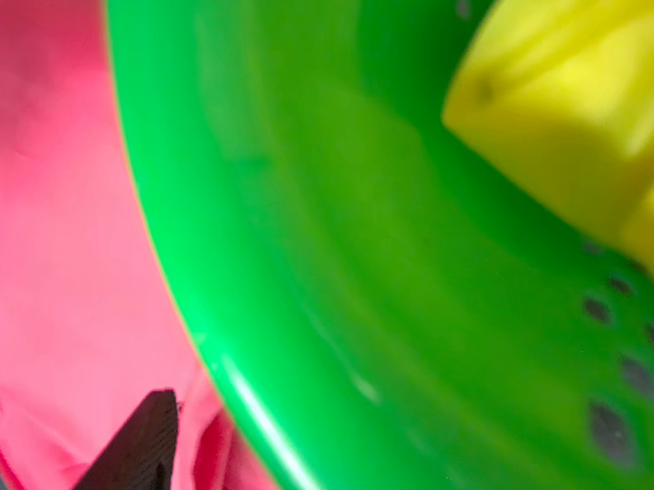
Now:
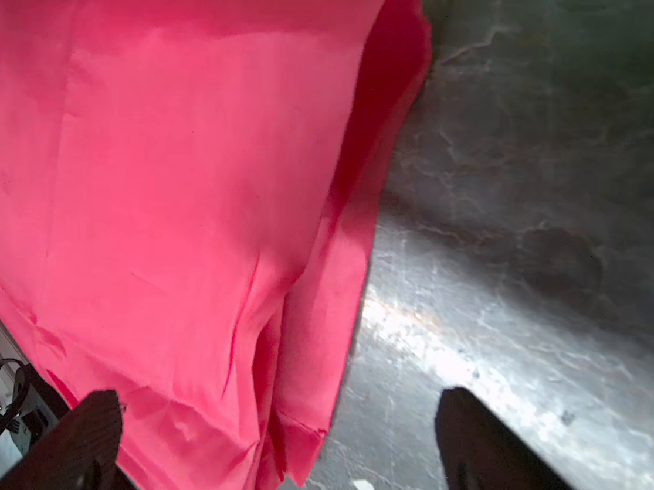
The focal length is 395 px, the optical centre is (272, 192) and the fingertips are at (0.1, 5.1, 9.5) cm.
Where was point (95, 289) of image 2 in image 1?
[33, 347]
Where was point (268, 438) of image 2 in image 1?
out of view
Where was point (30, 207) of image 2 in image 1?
out of view
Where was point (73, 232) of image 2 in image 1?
[15, 281]
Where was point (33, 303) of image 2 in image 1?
out of view
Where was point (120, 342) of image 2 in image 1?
[56, 409]
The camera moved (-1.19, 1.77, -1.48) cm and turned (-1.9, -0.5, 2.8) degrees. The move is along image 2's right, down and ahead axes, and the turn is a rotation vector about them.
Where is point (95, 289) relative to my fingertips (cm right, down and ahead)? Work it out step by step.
Match in image 1: (33, 347)
Lens distortion: small
With the camera's turn undone = (33, 347) rotated by (1.9, 0.5, -2.8) degrees = (48, 342)
Shift in y = 342 − 289 = 53 px
Pixels from centre = 342 − 192 = 150 px
Depth = (focal length × move down − pixels from centre × move ahead) / shift = (395 × 1.77 − 150 × (-1.48)) / 53 = (699.15 − (-222)) / 53 = 921.15 / 53 = 17.4 cm
Right of the camera ≈ -7.8 cm
Down from the camera ≈ 4.0 cm
Offset = (right, down, depth) − fingertips = (-7.8, 4.0, 17.4) − (0.1, 5.1, 9.5) = (-7.9, -1.1, 7.9) cm
Would closing now pinch that exact spot? no
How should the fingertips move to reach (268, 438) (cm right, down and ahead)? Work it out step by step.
Match in image 1: out of view, so can't triangulate
Depth by eye ≈ 16.1 cm
Right of the camera ≈ -0.2 cm
Down from the camera ≈ 9.3 cm
Offset = (right, down, depth) − fingertips = (-0.2, 9.3, 16.1) − (0.1, 5.1, 9.5) = (-0.3, 4.2, 6.6) cm
Would closing now pinch that exact spot? no
